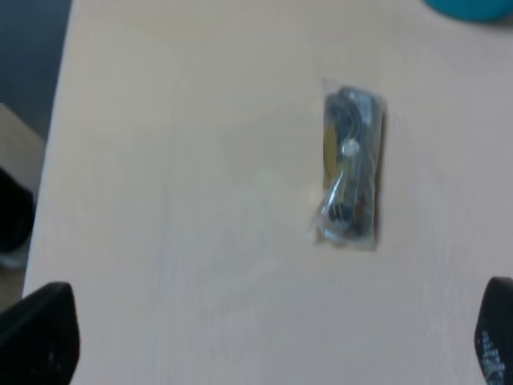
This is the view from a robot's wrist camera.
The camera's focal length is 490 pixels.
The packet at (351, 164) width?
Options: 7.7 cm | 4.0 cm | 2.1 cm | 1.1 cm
4.0 cm
